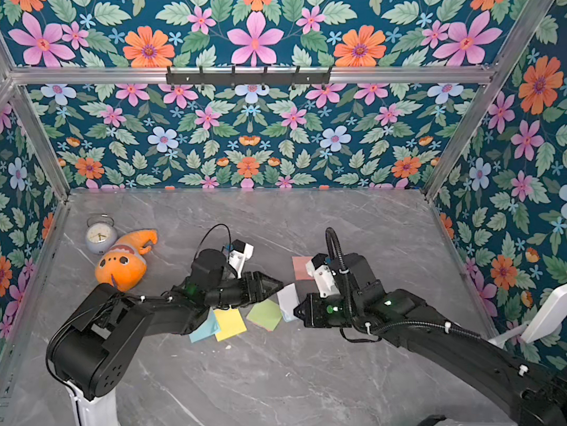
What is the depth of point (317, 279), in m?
0.780
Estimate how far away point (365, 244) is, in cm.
110.0
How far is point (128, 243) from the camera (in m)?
1.018
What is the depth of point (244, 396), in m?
0.843
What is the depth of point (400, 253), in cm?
108.1
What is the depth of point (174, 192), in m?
1.233
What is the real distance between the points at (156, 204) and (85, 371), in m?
0.755
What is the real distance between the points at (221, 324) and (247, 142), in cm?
52.8
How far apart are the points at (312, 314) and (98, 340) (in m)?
0.398
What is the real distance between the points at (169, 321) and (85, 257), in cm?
52.7
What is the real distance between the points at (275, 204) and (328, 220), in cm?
16.7
